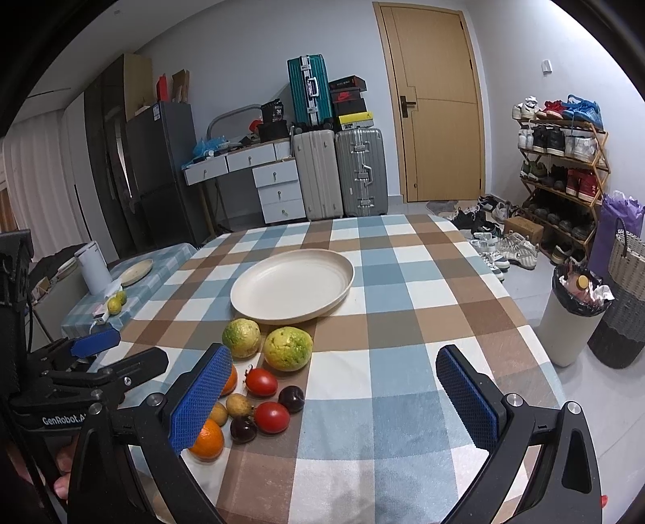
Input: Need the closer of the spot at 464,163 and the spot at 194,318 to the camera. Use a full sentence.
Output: Of the spot at 464,163 and the spot at 194,318, nearest the camera position is the spot at 194,318.
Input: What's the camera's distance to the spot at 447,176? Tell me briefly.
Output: The depth of the spot at 447,176 is 2.55 meters.
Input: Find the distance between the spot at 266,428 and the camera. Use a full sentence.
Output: Looking through the camera, the spot at 266,428 is about 0.18 meters away.
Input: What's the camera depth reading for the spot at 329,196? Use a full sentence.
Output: Looking through the camera, the spot at 329,196 is about 2.05 meters away.
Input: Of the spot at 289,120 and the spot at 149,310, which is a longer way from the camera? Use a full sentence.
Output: Looking at the spot at 289,120 and the spot at 149,310, the one further back is the spot at 289,120.
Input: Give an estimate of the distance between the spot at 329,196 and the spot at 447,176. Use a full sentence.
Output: Measured point to point, the spot at 329,196 and the spot at 447,176 are 1.57 meters apart.
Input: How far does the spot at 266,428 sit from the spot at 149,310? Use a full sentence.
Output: distance from the spot at 149,310 to the spot at 266,428 is roughly 0.39 meters
